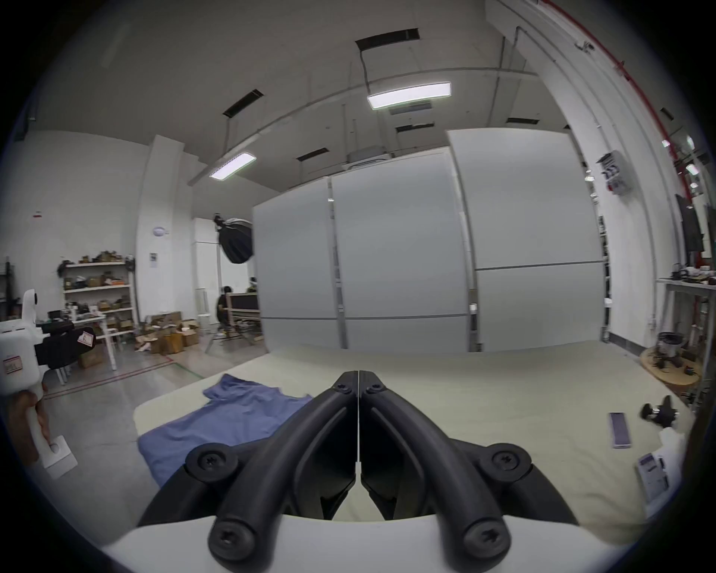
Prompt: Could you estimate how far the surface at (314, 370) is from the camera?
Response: 97.8 centimeters

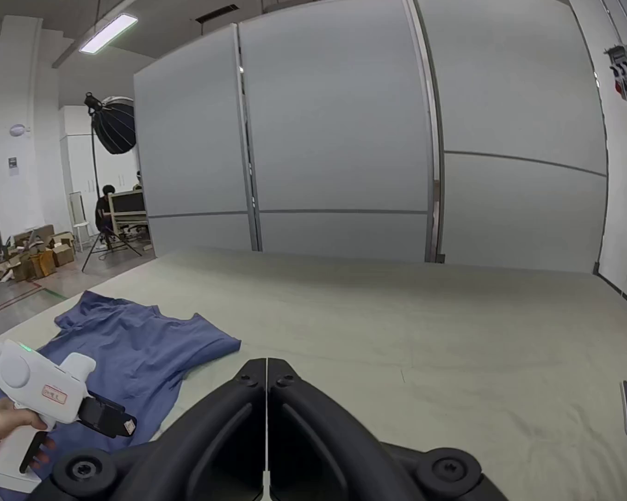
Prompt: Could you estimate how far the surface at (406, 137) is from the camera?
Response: 119.7 centimeters

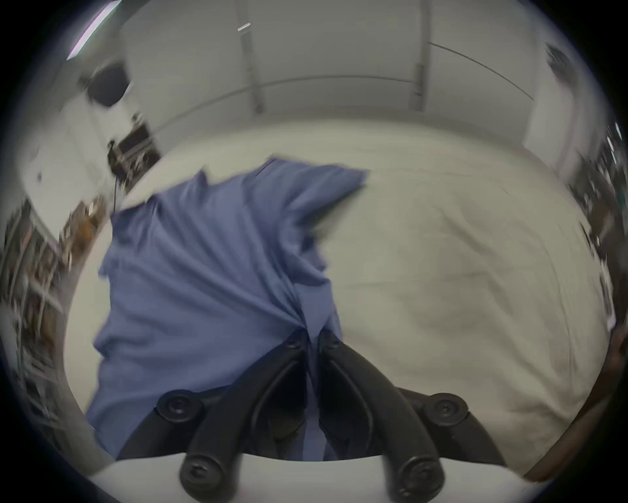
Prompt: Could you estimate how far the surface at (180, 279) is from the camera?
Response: 19.7 centimeters

